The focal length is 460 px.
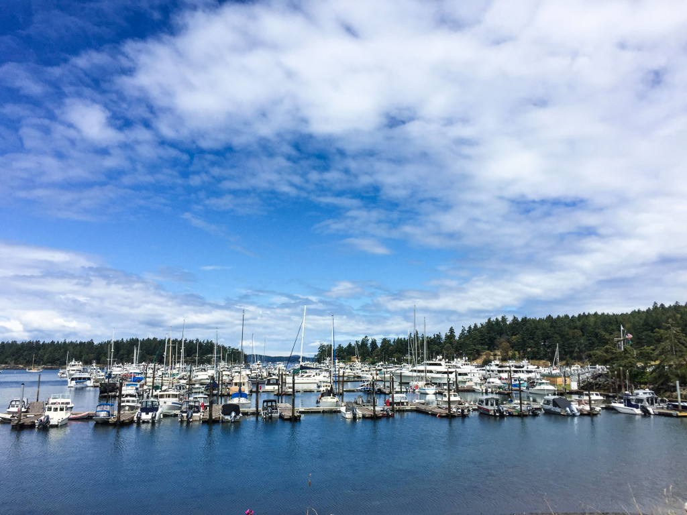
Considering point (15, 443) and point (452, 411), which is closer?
point (15, 443)

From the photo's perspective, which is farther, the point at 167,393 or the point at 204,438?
the point at 167,393

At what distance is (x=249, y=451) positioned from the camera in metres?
48.4

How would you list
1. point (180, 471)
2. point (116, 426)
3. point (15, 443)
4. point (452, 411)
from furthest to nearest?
1. point (452, 411)
2. point (116, 426)
3. point (15, 443)
4. point (180, 471)

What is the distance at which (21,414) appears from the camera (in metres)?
62.0

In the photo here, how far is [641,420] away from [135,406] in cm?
7546

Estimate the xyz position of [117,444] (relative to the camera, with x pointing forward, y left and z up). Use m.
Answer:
(50.94, 25.04, -20.79)

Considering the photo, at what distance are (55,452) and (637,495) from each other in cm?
5292

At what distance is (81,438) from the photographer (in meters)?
53.8

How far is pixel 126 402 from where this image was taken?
239ft

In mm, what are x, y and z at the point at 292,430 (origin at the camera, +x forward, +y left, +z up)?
(59250, 6620, -22371)

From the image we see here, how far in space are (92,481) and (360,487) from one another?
872 inches

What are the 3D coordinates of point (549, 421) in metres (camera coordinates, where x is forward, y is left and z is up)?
(66.25, -29.66, -23.66)

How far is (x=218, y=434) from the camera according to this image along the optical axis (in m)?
56.6

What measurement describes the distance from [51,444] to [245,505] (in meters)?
30.7

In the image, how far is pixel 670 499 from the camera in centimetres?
3206

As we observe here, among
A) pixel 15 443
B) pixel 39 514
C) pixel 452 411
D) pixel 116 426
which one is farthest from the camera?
pixel 452 411

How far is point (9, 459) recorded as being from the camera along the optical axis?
44.4 m

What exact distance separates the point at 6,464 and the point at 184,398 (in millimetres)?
37655

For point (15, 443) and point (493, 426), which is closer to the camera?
point (15, 443)

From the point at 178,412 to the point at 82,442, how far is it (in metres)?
18.5

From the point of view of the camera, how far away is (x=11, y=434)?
5547 cm

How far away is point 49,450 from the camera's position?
4800 cm
